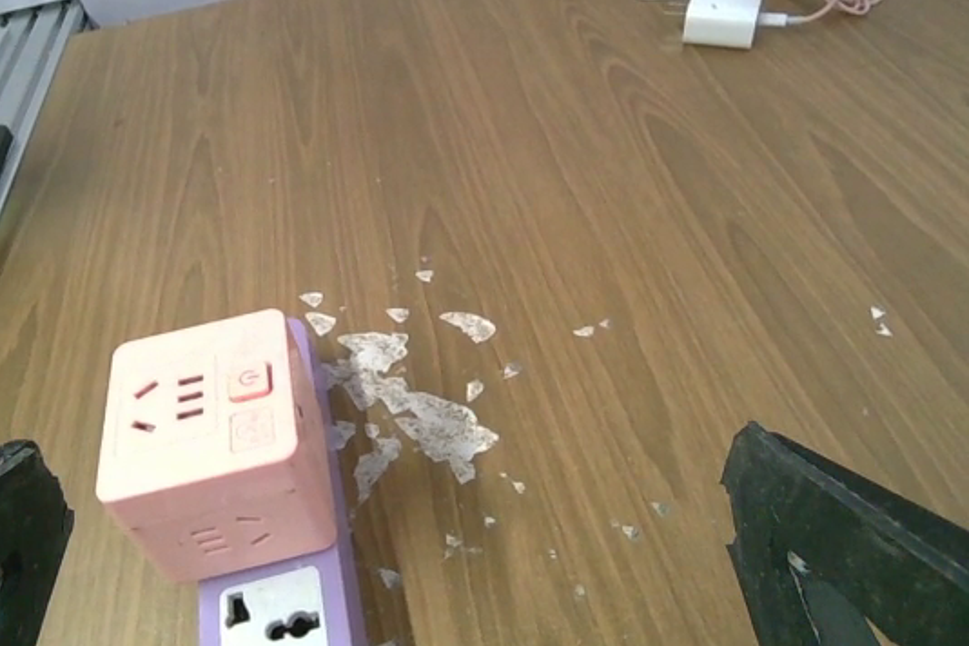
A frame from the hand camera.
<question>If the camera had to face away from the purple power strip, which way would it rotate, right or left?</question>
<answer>right</answer>
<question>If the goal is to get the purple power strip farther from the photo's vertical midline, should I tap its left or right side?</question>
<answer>right</answer>
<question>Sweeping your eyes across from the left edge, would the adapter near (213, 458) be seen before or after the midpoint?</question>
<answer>before</answer>
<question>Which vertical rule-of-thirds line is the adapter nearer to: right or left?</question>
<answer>left</answer>
